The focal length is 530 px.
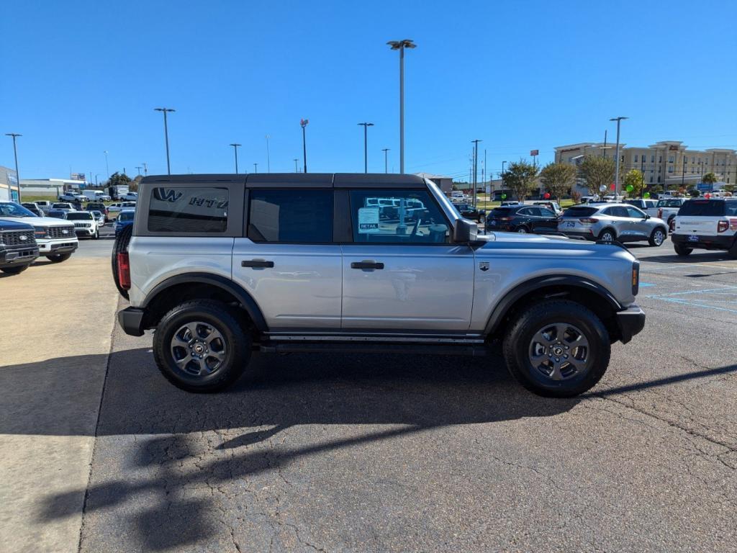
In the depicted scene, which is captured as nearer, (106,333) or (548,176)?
(106,333)

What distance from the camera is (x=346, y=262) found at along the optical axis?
14.7 ft

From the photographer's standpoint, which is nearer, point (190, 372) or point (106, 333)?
point (190, 372)

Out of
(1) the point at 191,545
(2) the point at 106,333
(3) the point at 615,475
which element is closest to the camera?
(1) the point at 191,545

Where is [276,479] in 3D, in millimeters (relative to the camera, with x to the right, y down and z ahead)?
(-567, 1257, 3289)

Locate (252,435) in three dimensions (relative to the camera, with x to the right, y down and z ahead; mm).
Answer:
(-851, 1167, 3893)

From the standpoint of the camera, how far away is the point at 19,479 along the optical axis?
3.30 m

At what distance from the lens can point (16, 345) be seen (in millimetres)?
6289

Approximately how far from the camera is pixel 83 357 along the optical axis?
5859mm

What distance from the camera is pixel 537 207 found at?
25781mm

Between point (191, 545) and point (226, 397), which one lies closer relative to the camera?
point (191, 545)

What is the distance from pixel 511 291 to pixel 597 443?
4.47ft

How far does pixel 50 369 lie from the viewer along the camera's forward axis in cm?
544

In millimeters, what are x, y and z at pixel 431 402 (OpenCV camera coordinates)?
(531, 1065, 4484)

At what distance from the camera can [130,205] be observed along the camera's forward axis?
4931cm

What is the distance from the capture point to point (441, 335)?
4.58 meters

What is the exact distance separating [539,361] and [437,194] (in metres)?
1.66

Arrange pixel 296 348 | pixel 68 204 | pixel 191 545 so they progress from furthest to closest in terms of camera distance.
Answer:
pixel 68 204, pixel 296 348, pixel 191 545

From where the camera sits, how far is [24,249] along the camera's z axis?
38.7 feet

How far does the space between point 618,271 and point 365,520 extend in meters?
3.03

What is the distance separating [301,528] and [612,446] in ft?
7.31

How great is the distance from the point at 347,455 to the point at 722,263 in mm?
14135

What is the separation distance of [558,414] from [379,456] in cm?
160
